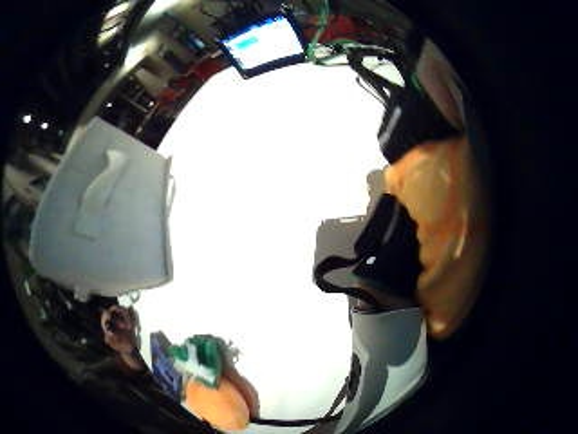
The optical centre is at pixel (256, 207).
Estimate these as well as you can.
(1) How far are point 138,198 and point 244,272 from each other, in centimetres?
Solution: About 16.9 cm
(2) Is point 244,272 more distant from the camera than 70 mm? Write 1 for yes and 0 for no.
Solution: 1
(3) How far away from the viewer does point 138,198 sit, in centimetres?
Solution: About 15.2 cm
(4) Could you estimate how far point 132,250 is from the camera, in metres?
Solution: About 0.123 m
